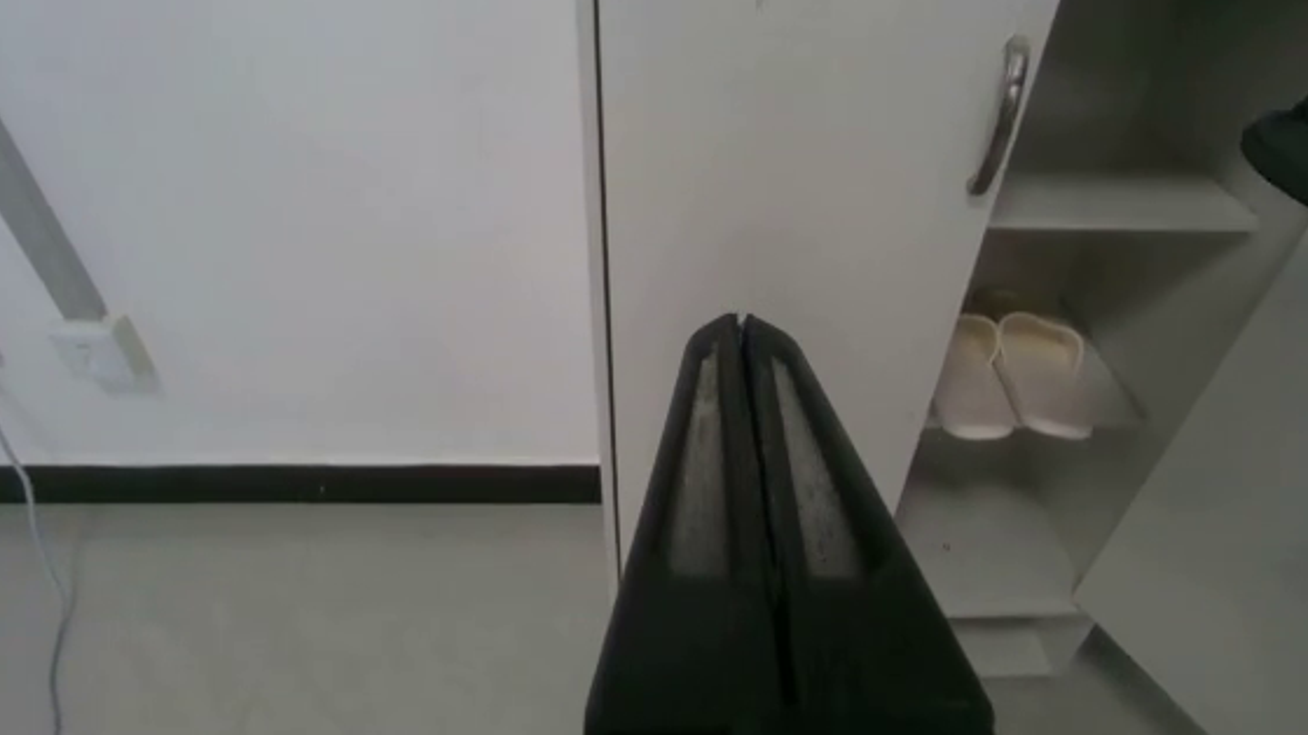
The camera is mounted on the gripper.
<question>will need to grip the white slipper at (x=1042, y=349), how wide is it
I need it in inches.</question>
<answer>2.5 inches.</answer>
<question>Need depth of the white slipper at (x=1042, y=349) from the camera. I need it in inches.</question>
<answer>24.7 inches.</answer>
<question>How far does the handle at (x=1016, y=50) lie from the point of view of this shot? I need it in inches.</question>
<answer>13.4 inches.</answer>
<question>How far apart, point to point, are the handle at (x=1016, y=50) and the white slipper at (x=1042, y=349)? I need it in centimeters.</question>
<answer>34.6 centimeters.</answer>
